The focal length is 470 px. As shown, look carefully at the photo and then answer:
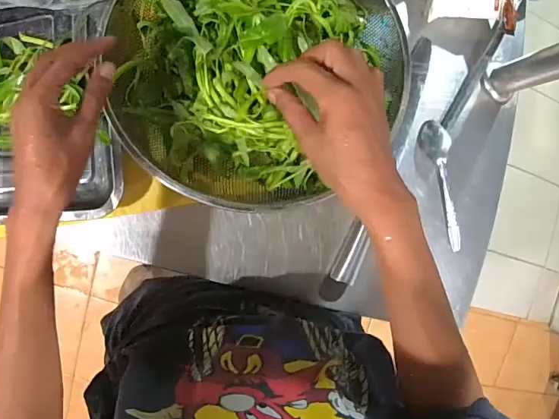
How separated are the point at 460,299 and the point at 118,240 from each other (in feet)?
3.972

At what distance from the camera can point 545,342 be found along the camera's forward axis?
1.543 m

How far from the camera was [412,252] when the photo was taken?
353mm

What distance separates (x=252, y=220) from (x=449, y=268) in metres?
0.267

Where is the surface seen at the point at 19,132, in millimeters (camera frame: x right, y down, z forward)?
(-193, -60, 308)

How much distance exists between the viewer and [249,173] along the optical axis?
0.488m

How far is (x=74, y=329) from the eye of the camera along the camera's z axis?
1365 millimetres

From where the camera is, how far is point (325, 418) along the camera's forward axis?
326 millimetres

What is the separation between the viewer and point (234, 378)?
1.209 ft

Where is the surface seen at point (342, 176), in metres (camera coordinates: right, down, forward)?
(0.047, -0.024, 0.342)

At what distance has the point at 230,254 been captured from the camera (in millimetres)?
546

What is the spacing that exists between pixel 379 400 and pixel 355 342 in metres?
0.086

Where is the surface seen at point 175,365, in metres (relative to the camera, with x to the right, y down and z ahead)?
(-0.091, 0.140, 0.395)

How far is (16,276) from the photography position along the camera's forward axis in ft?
1.030

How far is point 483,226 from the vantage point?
57.2 cm
